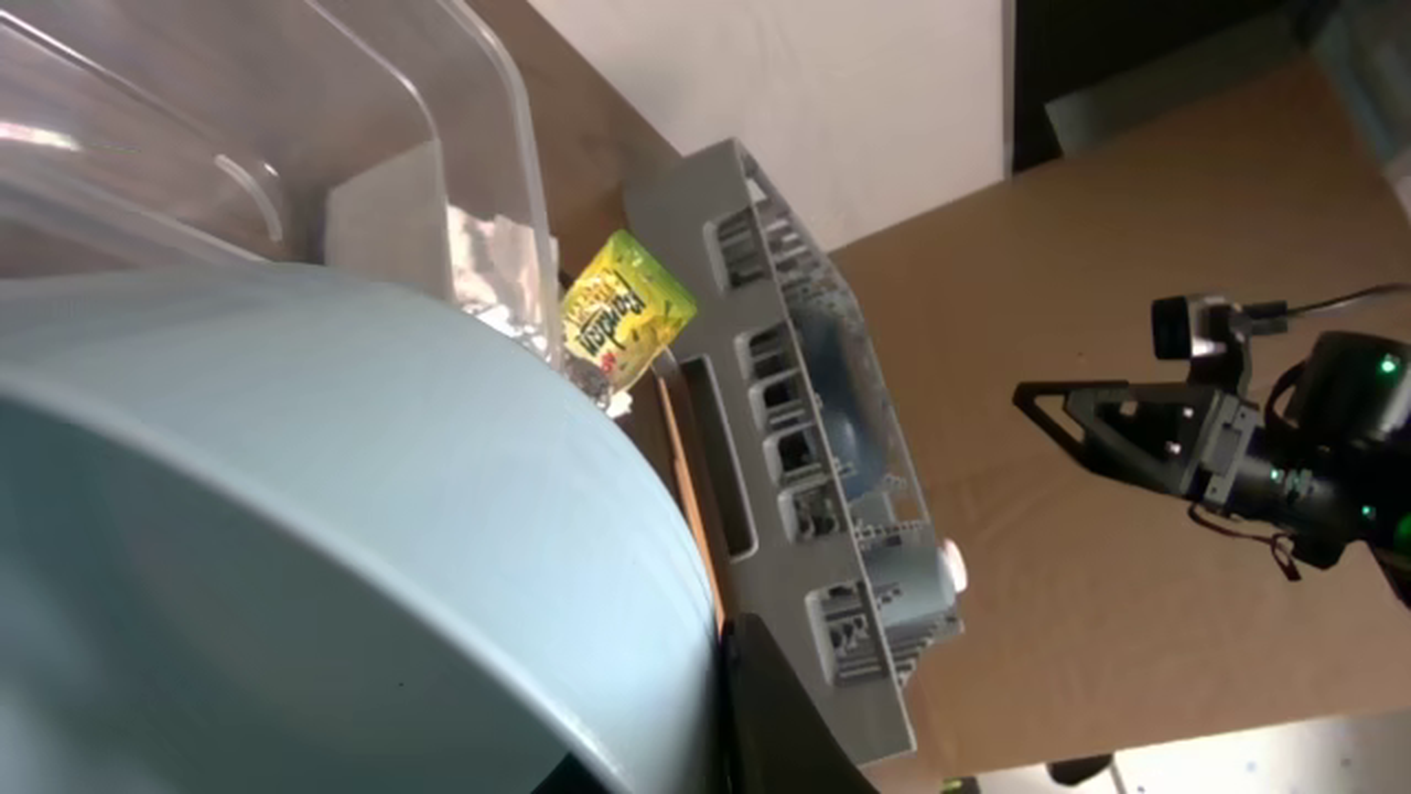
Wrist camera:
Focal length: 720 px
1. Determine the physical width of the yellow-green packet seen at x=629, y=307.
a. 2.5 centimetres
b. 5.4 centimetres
b. 5.4 centimetres
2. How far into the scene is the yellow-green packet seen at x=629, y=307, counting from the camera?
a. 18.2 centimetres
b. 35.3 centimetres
b. 35.3 centimetres
